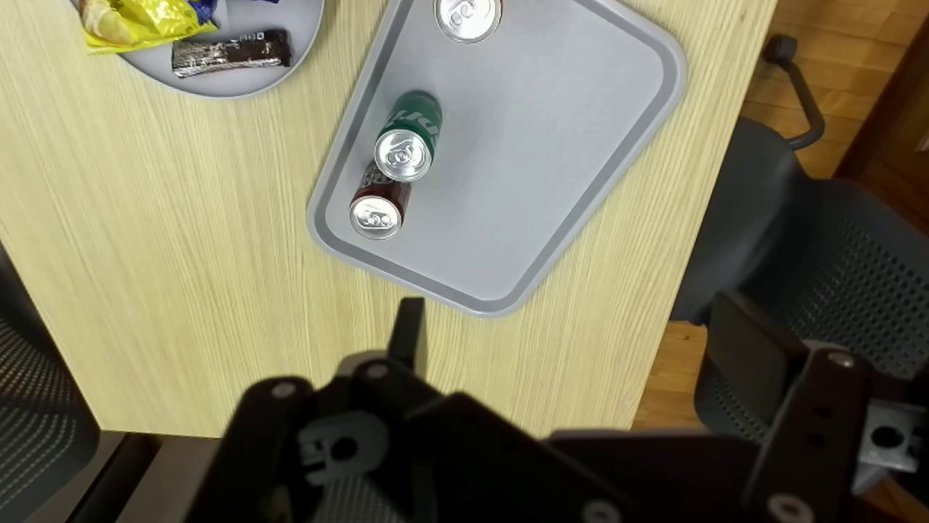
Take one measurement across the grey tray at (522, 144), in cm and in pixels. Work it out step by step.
True span ~ 30.4 cm
Opposite edges: (357, 81), (614, 186)
Span in pixels = sqrt((614 - 357)**2 + (186 - 81)**2) = 278 px
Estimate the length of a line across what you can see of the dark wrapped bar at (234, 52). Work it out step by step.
True span ~ 12.7 cm
Opposite edges: (171, 60), (289, 46)
Span in pixels = sqrt((289 - 171)**2 + (60 - 46)**2) = 119 px
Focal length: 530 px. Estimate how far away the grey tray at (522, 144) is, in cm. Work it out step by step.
Depth = focal length * true span / span in pixels = 530 * 30.4 / 278 = 58.0 cm
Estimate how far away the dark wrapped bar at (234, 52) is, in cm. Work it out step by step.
Depth = focal length * true span / span in pixels = 530 * 12.7 / 119 = 56.6 cm
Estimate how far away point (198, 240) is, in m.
0.70
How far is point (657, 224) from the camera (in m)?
0.64
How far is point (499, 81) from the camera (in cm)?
56.3
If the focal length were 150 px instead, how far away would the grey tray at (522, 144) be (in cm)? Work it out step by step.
Depth = focal length * true span / span in pixels = 150 * 30.4 / 278 = 16.4 cm
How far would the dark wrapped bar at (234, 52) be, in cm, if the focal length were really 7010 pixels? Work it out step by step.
Depth = focal length * true span / span in pixels = 7010 * 12.7 / 119 = 748.1 cm
